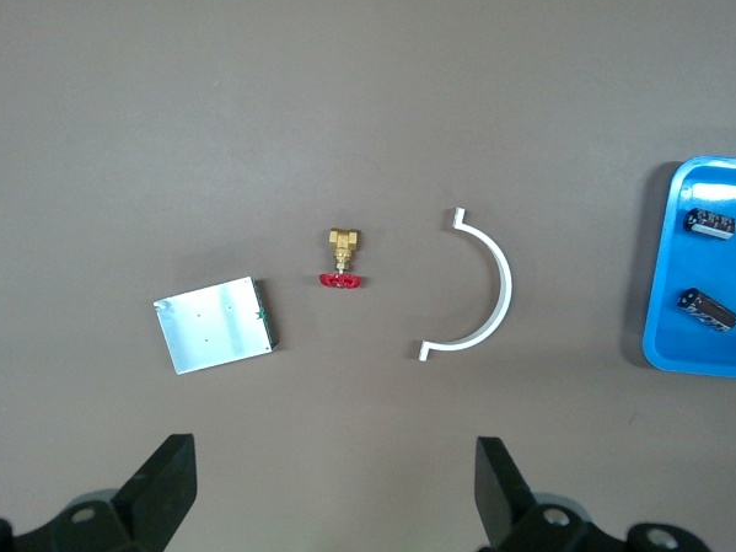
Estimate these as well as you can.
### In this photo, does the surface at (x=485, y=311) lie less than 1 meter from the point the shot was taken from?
Yes

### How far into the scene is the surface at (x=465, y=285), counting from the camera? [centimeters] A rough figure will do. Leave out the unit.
62

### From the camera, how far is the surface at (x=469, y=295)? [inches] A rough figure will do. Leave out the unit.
24

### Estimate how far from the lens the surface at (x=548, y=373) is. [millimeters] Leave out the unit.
628

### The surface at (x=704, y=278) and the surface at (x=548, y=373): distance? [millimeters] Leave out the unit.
230

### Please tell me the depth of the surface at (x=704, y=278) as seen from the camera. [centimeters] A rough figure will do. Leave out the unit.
61

